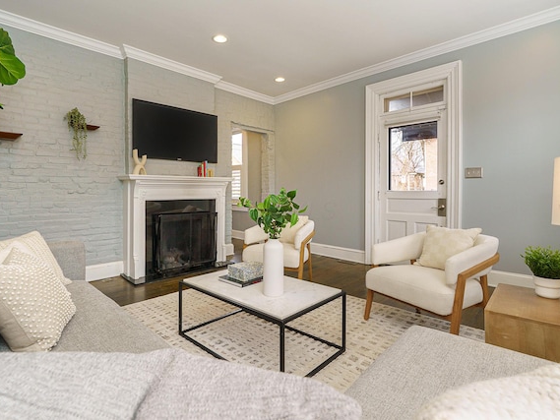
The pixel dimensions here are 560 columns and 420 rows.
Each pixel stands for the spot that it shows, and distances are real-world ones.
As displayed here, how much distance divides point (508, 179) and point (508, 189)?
0.10 m

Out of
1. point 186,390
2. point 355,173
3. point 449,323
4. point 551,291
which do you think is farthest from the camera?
point 355,173

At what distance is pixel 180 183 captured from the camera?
3.92 m

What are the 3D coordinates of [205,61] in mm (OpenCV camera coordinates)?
(-982, -1947, 3969)

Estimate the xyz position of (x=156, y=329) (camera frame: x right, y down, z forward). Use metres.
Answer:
(-0.93, 0.90, 2.28)

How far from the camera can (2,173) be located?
2906 millimetres

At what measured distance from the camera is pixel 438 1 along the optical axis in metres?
2.80

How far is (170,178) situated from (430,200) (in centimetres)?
324

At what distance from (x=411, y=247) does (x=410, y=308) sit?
58cm

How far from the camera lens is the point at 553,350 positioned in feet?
4.88

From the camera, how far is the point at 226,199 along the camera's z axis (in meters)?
4.94

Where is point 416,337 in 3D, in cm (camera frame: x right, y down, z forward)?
(53, 49, 119)

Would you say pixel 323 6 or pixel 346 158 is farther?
pixel 346 158

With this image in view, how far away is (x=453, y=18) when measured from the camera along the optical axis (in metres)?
3.08

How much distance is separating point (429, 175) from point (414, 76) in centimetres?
126

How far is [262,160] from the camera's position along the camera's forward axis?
18.7 ft

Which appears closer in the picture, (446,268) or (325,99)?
(446,268)

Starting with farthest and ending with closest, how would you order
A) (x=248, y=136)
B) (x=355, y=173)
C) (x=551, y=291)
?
(x=248, y=136), (x=355, y=173), (x=551, y=291)

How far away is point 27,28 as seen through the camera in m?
3.00

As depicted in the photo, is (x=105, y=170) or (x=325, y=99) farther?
(x=325, y=99)

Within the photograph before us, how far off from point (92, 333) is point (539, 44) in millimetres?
4409

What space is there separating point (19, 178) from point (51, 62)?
127 centimetres

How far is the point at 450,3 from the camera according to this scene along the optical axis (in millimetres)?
2830
